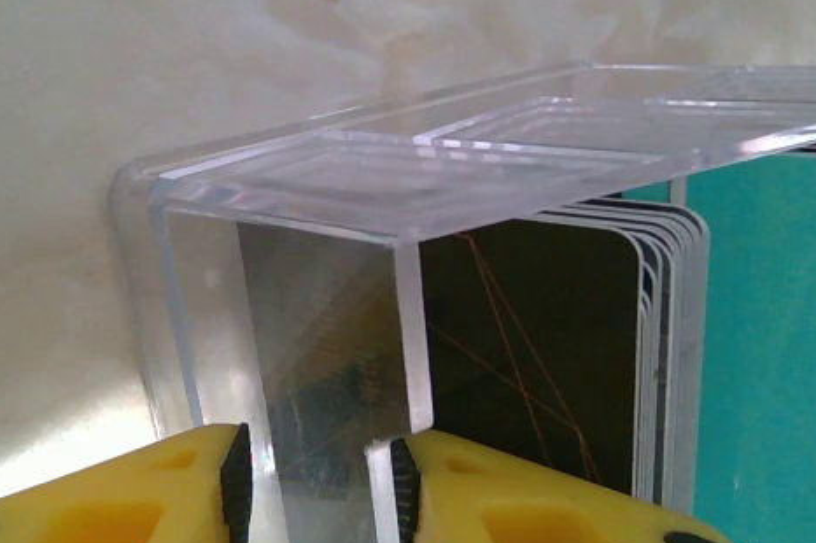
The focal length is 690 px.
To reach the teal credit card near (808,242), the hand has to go right.
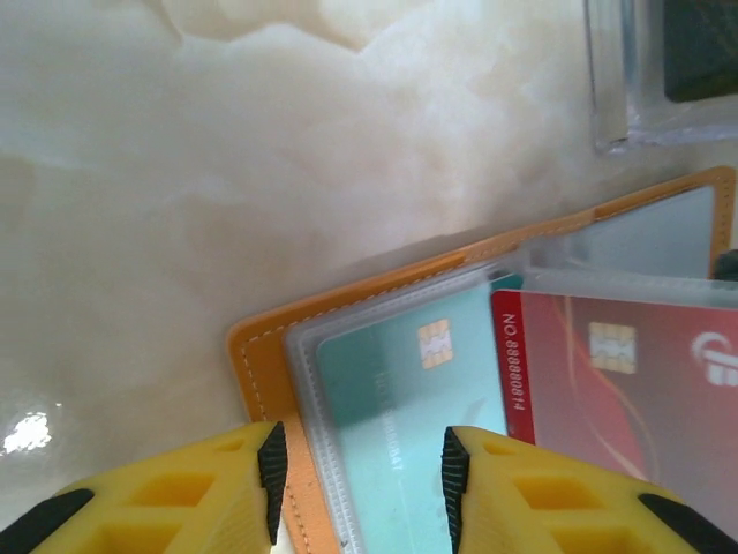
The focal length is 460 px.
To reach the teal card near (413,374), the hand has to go right.
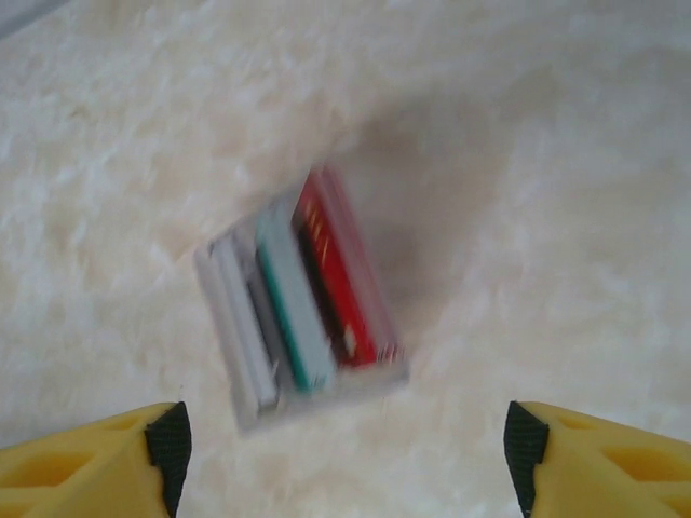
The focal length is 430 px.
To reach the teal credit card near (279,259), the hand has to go left.
